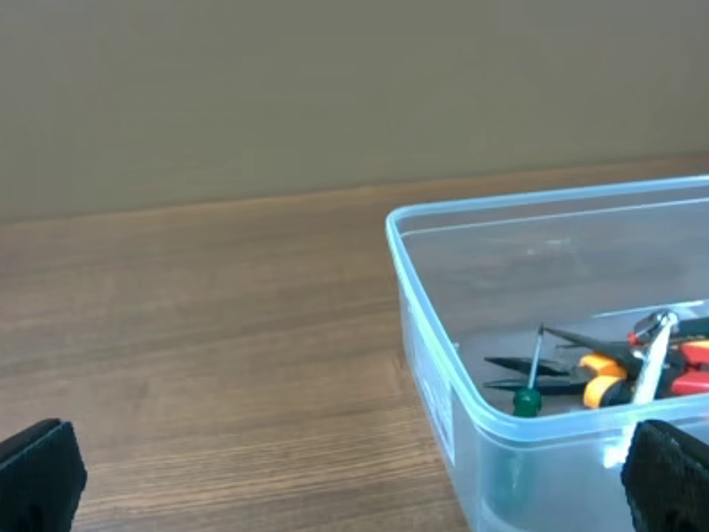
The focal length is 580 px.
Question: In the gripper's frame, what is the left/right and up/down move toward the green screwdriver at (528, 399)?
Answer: 3.7 in right, then 5.6 in down

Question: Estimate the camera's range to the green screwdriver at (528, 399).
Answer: 12.4 in

